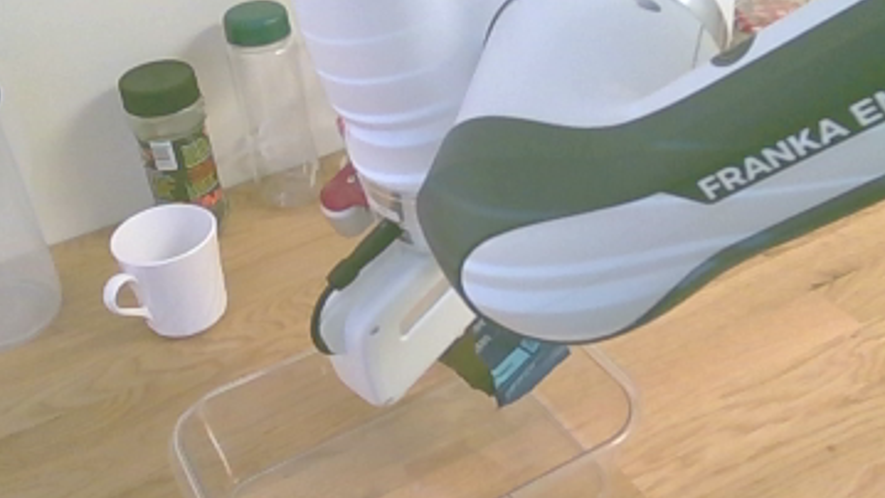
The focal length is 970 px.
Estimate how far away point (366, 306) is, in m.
0.469
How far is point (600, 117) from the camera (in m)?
0.306
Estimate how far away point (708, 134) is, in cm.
27.5
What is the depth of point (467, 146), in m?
0.328
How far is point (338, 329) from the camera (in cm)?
47.6
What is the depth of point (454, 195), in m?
0.325
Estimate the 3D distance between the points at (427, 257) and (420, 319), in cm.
3.8
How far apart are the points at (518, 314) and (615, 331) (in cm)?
3.5
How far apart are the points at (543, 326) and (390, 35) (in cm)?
12.7
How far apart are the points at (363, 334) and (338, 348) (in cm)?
2.8
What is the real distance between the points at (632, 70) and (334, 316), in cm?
20.6
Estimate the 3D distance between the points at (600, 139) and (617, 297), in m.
0.056
